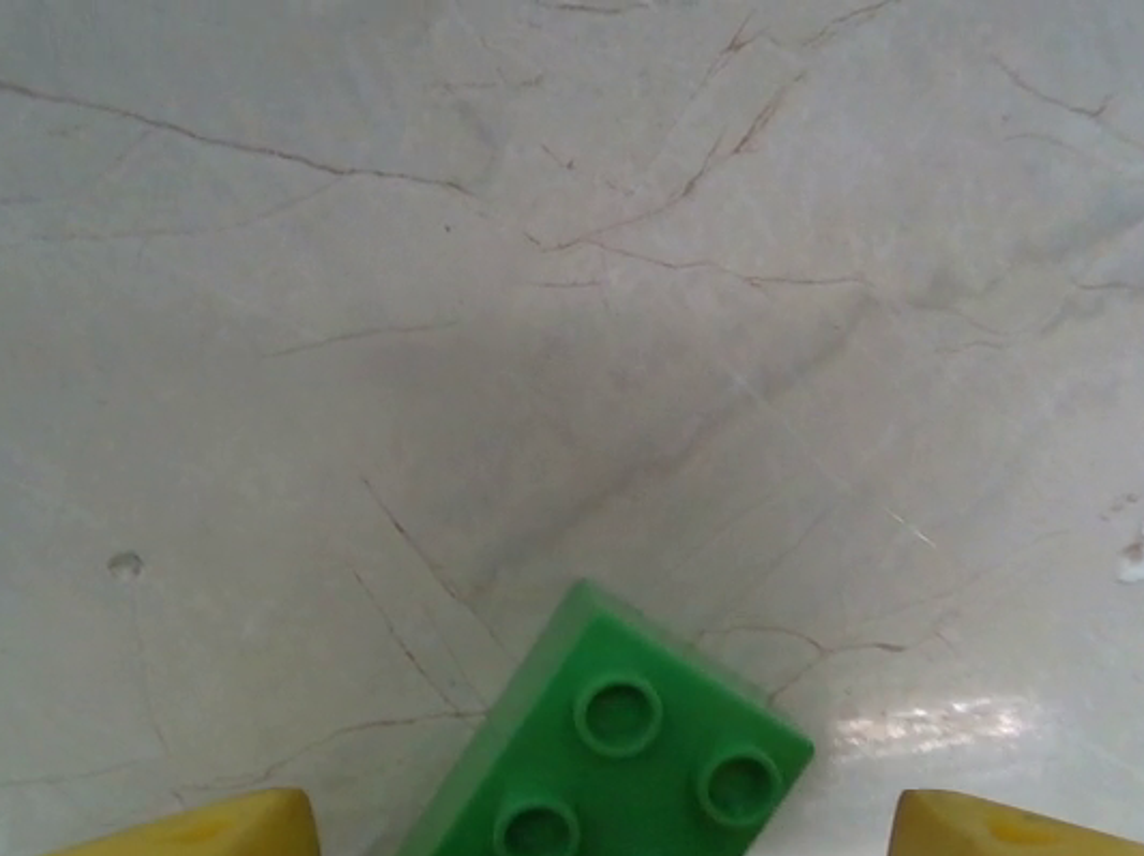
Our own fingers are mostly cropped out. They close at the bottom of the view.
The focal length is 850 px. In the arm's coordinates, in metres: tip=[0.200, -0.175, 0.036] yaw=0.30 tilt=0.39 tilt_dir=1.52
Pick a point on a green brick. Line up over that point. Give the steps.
Green brick: pixel (578, 848)
Going straight down, the gripper lands at: (604, 836)
Error right in the picture ~ -0.003 m
Error up in the picture ~ -0.001 m
Picture right, in the arm's axes = (cos(yaw), sin(yaw)) = (cos(0.30), sin(0.30)) = (0.955, 0.296)
Picture up, in the arm's axes = (-sin(yaw), cos(yaw)) = (-0.296, 0.955)
Move = error right * picture right + error up * picture up = -0.003 * (0.955, 0.296) + (-0.001) * (-0.296, 0.955) = (-0.003, -0.002) m
Goal = tip + move = (0.200, -0.175) + (-0.003, -0.002) = (0.197, -0.177) m
Distance to move = sqrt((-0.003)**2 + (-0.002)**2) = 0.004 m
Lined up already (within 0.02 m)? 0.004 < 0.02, so yes
